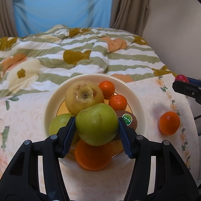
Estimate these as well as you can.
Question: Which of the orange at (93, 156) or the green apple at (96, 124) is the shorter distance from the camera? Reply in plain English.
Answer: Out of the orange at (93, 156) and the green apple at (96, 124), closest to the camera is the green apple.

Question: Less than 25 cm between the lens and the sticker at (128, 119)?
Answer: Yes.

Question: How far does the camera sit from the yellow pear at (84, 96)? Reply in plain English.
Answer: From where the picture was taken, the yellow pear at (84, 96) is about 15 cm away.

